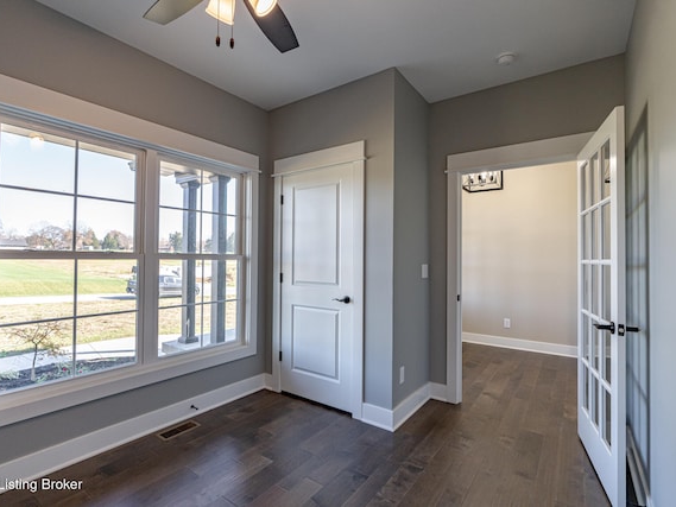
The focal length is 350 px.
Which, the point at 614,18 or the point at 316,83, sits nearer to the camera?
the point at 614,18

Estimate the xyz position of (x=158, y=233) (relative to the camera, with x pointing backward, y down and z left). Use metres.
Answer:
(-2.52, -0.15, 1.33)

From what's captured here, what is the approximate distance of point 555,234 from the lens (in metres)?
4.56

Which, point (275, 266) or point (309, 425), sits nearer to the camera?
point (309, 425)

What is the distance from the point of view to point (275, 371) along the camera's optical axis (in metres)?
3.25

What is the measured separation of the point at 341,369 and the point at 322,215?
1.30m

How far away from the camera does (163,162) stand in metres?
2.57

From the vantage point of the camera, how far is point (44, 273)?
6.56 feet

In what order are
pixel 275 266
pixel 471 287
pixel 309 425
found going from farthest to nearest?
pixel 471 287 > pixel 275 266 > pixel 309 425

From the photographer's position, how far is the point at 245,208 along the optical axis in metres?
3.21

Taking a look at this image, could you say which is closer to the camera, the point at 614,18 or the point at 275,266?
the point at 614,18

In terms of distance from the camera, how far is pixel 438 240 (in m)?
3.15

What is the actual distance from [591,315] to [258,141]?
9.69ft

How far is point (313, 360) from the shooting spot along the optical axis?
9.89 ft

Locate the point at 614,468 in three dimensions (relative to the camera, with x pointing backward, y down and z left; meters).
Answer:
(-1.74, 1.06, -1.36)

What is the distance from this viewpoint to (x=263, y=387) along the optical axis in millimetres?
3294

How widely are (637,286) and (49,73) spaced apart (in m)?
3.61

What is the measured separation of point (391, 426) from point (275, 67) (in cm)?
283

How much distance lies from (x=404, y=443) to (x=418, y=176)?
2.10m

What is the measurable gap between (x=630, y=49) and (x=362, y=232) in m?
2.05

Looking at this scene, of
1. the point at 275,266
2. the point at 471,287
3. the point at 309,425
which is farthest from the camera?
the point at 471,287

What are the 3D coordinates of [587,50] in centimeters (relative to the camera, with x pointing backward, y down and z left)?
(-241, -139, -170)

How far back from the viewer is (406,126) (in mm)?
2830
